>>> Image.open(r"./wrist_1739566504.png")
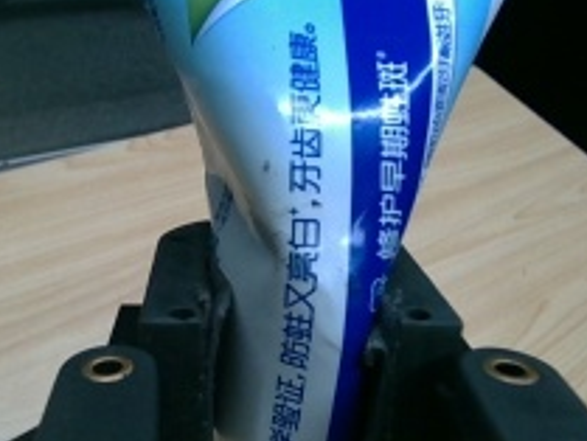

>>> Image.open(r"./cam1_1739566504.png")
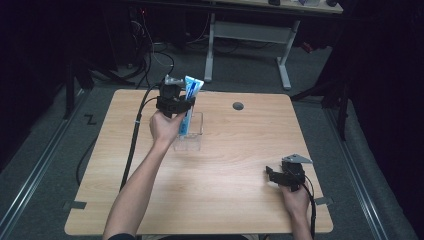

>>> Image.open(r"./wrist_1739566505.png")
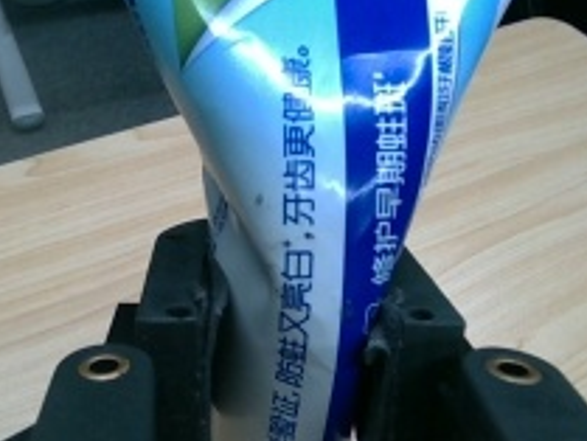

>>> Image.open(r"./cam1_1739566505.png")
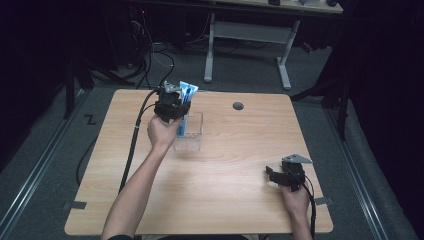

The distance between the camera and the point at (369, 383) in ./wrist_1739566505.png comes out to 3.3 in.
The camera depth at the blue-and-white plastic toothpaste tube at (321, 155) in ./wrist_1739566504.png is 2.8 in.
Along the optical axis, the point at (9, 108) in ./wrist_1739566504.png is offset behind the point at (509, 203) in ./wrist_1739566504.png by 33.7 in.
